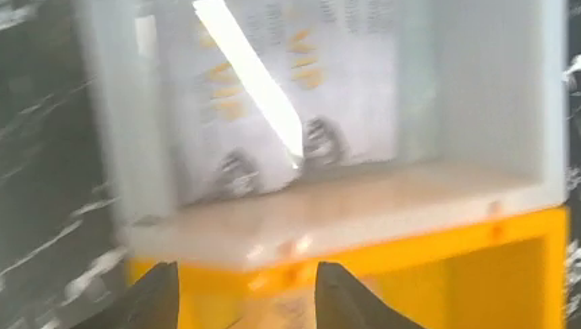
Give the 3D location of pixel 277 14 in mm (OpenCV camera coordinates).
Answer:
(-7, -68, 268)

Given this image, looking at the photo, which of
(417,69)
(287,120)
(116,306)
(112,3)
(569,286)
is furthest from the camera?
(569,286)

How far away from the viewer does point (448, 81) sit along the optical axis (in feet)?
0.979

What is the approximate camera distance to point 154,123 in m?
0.224

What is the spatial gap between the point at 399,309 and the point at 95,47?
0.680ft

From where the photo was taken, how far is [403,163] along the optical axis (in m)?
0.309

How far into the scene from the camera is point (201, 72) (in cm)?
26.4

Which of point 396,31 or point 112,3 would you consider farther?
point 396,31

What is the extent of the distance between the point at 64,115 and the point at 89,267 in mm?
71

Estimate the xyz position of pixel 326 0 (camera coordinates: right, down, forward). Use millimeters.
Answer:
(16, -75, 275)

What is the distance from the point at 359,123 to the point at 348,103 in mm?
12

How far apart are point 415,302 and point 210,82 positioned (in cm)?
16.5

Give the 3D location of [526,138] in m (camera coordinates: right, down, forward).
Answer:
(0.098, -0.011, 0.250)

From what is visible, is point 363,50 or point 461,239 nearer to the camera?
point 461,239

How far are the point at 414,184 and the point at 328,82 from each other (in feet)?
0.204

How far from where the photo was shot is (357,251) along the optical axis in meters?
0.221

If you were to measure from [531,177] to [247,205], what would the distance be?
12.2cm

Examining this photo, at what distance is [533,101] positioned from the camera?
0.801 feet

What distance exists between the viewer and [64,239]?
261 millimetres

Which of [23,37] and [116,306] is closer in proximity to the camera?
[116,306]

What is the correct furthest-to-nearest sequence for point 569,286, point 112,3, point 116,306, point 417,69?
point 569,286
point 417,69
point 112,3
point 116,306

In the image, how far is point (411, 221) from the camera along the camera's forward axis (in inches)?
9.01

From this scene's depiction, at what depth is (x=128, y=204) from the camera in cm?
23.5
